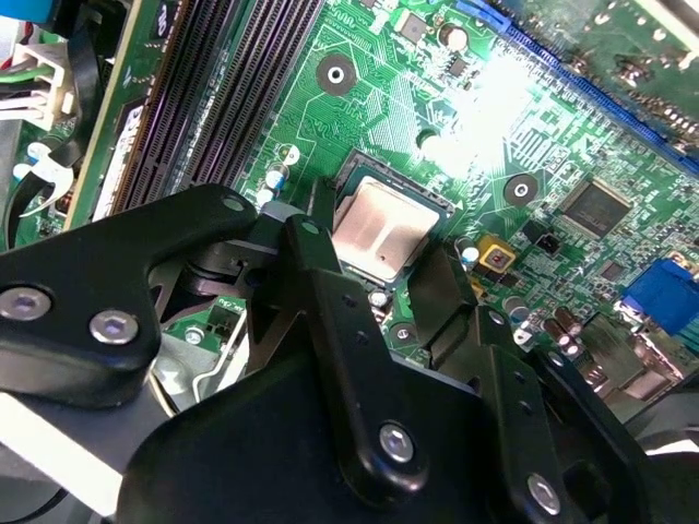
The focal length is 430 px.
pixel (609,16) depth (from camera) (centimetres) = 7.1
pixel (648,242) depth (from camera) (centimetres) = 16.5
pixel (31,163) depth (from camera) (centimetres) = 13.7
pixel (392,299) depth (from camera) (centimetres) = 17.5
